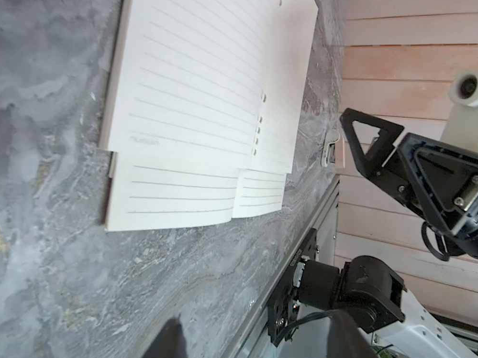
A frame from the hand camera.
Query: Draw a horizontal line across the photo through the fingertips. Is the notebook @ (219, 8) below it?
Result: No
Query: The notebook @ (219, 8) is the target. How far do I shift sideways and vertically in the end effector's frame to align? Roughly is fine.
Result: Left: 3 centimeters; up: 7 centimeters
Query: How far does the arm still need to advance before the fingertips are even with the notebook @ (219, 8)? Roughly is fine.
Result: 19 centimeters
